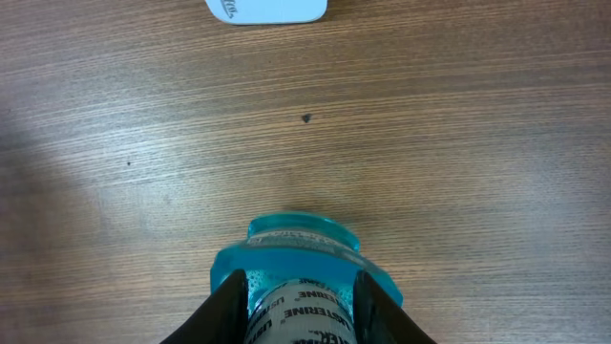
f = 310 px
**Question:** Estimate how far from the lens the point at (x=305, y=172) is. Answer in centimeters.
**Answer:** Approximately 26.3 centimetres.

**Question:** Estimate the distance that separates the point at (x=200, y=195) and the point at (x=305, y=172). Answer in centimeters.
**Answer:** Looks like 9.2 centimetres.

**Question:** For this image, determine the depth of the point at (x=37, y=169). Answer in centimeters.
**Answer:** 27.3 centimetres from the camera.

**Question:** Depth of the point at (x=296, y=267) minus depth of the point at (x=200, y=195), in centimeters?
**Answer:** Depth difference is -14.9 centimetres.

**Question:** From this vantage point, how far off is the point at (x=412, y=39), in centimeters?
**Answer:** Close to 25.4 centimetres.

